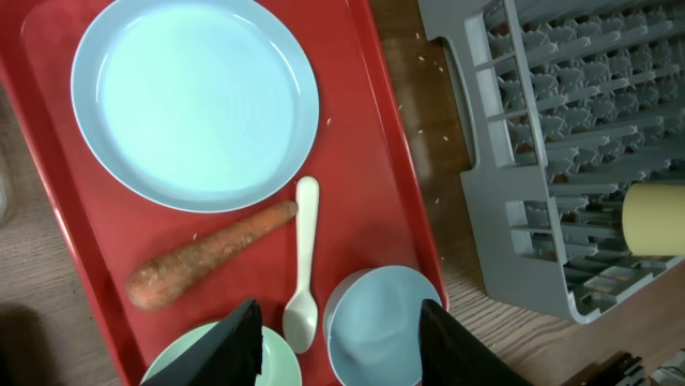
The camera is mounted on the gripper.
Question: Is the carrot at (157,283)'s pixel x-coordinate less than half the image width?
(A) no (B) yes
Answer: B

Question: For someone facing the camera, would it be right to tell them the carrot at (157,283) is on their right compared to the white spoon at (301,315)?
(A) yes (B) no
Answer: A

